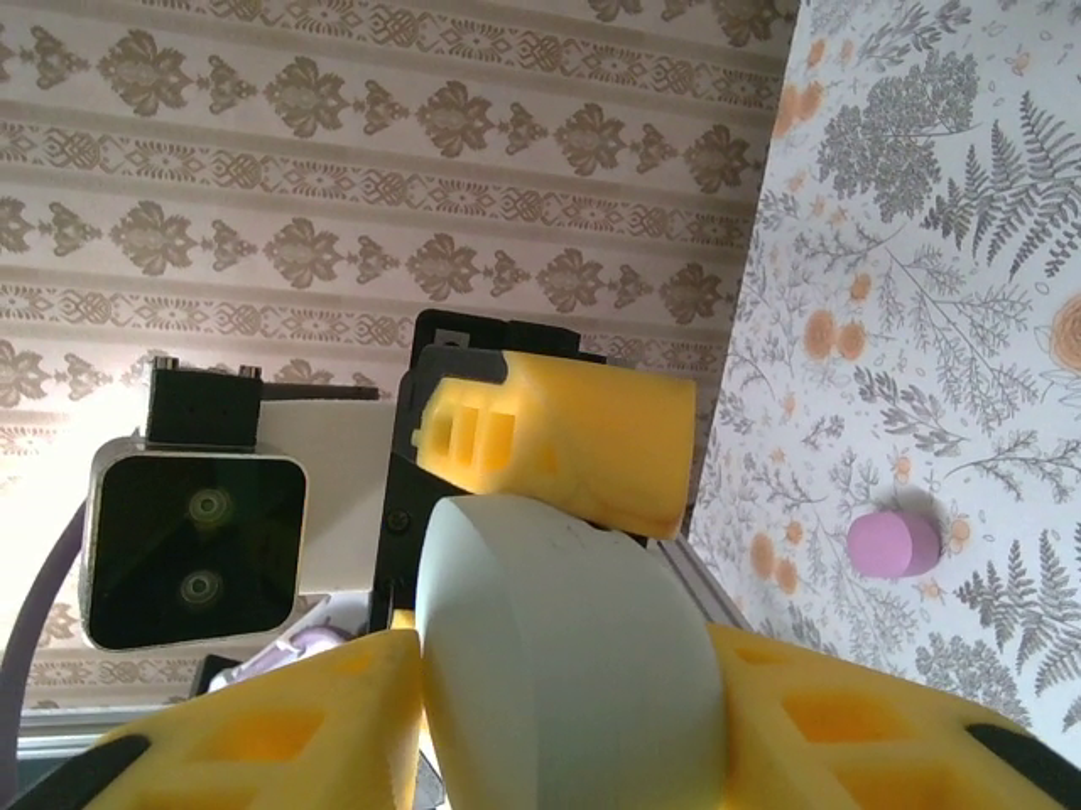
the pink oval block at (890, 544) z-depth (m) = 0.404
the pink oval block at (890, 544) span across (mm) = 55
